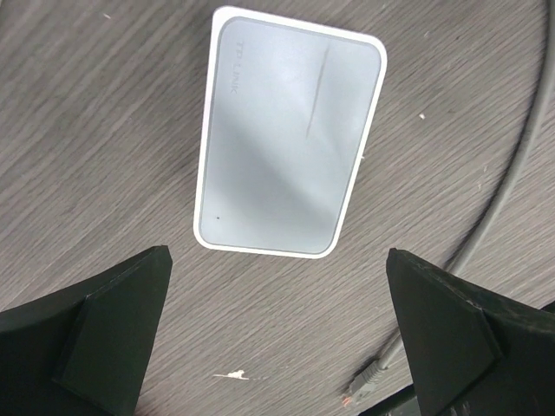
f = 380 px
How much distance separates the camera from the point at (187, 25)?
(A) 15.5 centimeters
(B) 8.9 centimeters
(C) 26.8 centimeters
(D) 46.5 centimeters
A

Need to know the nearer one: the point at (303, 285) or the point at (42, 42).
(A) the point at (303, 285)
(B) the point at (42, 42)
B

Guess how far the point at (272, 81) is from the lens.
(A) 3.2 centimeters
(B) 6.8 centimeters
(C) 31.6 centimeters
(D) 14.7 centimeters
D

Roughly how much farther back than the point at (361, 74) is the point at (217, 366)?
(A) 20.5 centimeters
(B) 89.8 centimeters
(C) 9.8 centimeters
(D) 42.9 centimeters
C

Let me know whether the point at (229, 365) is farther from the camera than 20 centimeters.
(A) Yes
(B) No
A

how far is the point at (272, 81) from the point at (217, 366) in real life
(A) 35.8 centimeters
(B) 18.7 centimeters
B

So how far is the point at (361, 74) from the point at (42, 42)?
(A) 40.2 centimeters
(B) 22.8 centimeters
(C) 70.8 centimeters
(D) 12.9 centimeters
D

